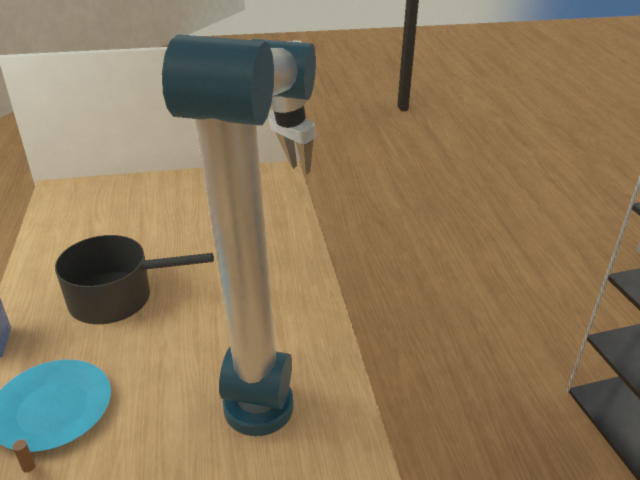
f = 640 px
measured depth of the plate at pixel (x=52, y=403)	1.3 meters
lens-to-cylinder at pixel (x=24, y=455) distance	1.1 meters
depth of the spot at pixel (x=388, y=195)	3.2 meters
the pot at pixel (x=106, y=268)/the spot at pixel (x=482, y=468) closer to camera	the pot at pixel (x=106, y=268)
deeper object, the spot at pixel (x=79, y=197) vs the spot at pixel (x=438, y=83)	the spot at pixel (x=438, y=83)
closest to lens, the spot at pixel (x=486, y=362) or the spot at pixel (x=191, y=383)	the spot at pixel (x=191, y=383)
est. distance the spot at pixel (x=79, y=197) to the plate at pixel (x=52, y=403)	0.8 meters
